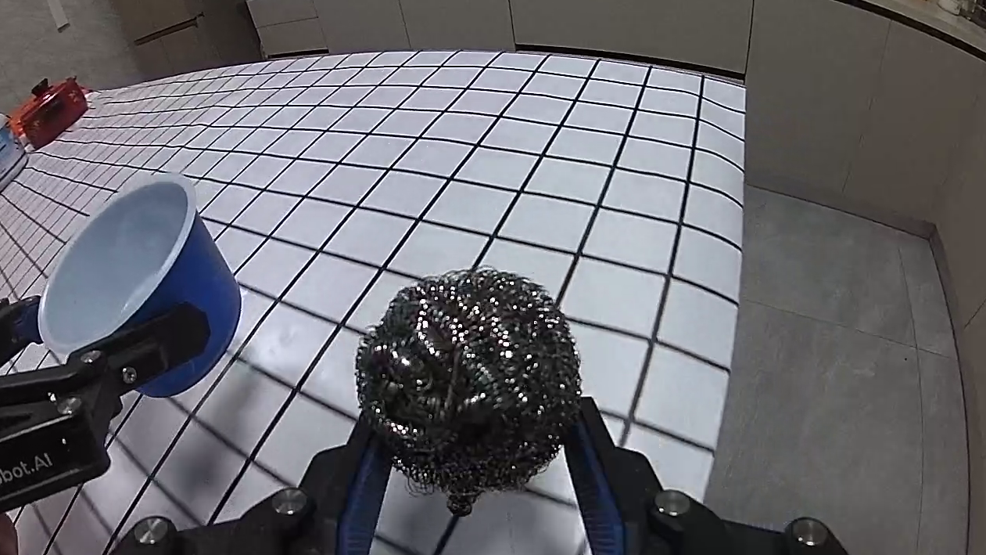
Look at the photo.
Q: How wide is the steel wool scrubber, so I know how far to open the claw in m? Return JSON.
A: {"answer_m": 0.046}
